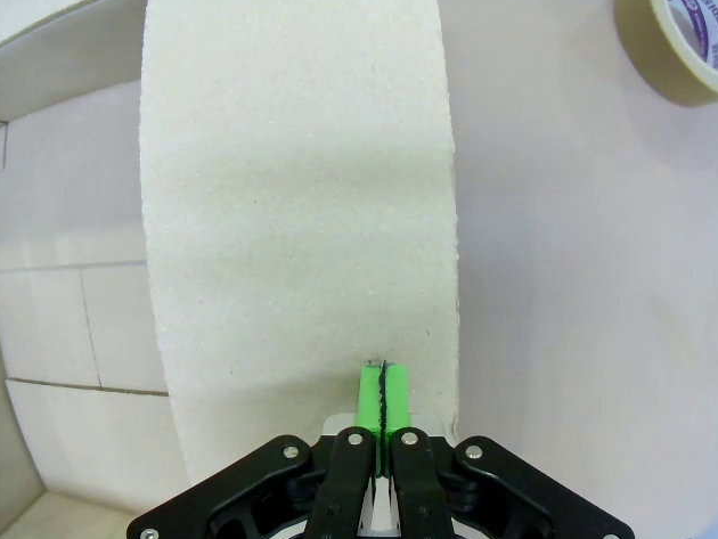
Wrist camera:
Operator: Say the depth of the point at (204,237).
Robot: 135 mm
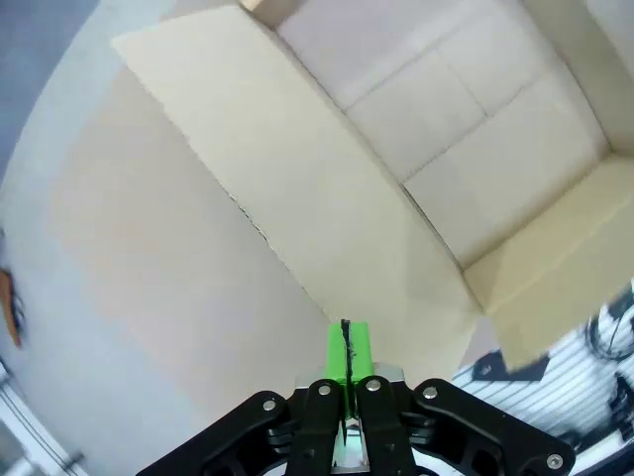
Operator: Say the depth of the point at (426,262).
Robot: 279 mm
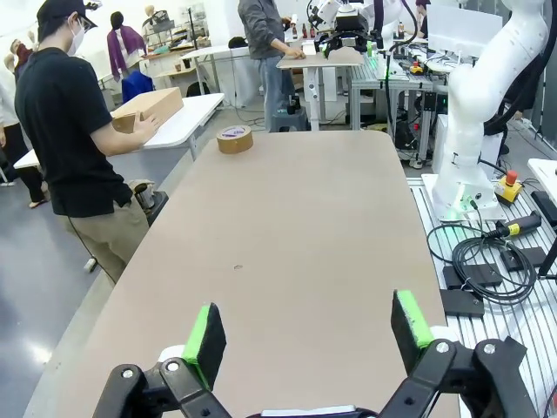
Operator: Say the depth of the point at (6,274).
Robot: 1894 mm
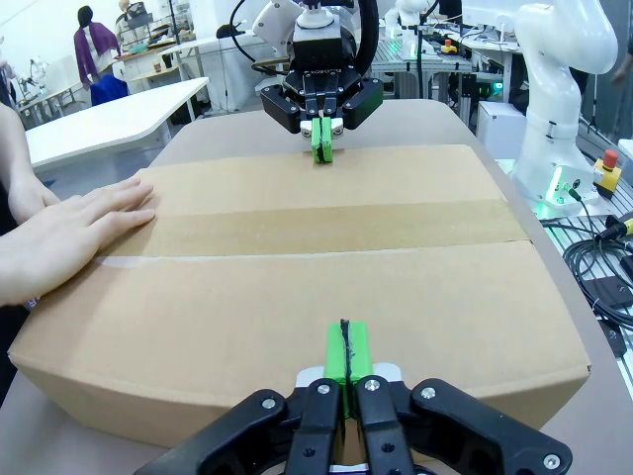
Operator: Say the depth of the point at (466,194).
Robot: 255 mm
